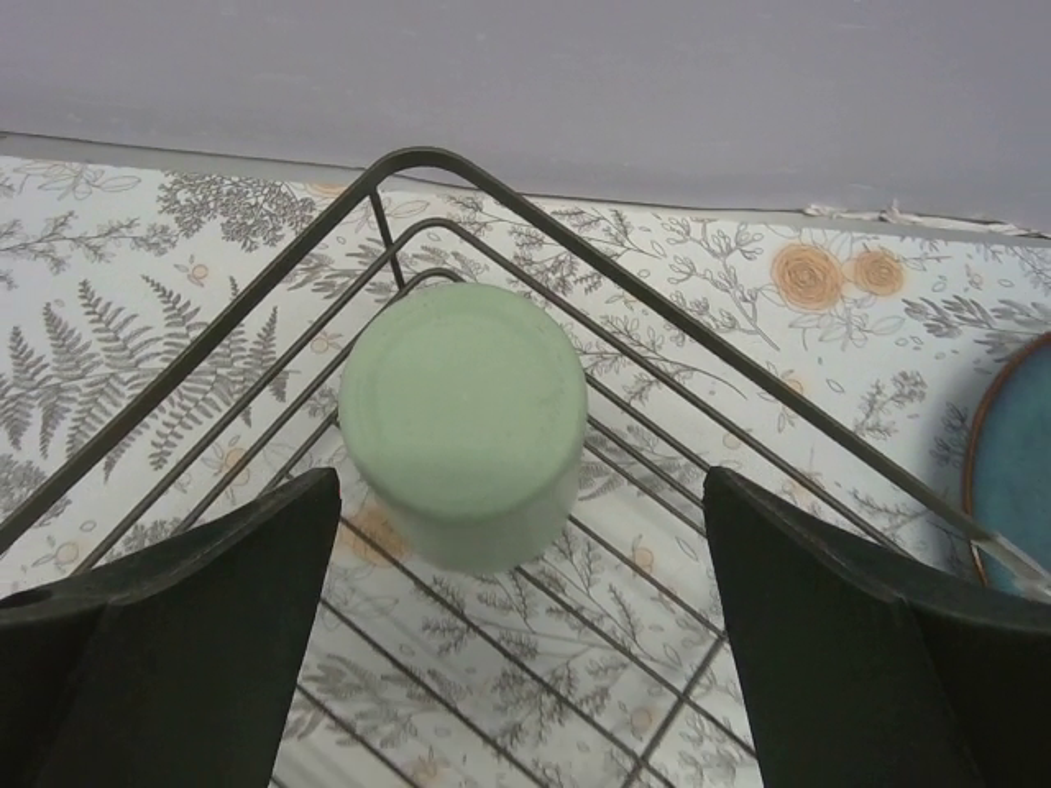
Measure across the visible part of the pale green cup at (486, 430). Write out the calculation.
Physical span ≈ 5.9 cm
Edge pixels: (339, 412), (582, 442)
Span in pixels = √((582 − 339)² + (442 − 412)²) = 245 px
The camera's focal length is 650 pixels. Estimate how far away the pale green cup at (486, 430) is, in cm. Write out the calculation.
Distance from the camera = focal length × physical span ÷ span in pixels = 650 × 5.9 ÷ 245 = 15.7 cm
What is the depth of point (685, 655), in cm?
29.0
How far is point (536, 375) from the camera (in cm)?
15.9
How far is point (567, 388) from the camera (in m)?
0.159
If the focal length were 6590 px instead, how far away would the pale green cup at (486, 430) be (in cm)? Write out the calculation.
Distance from the camera = focal length × physical span ÷ span in pixels = 6590 × 5.9 ÷ 245 = 158.7 cm
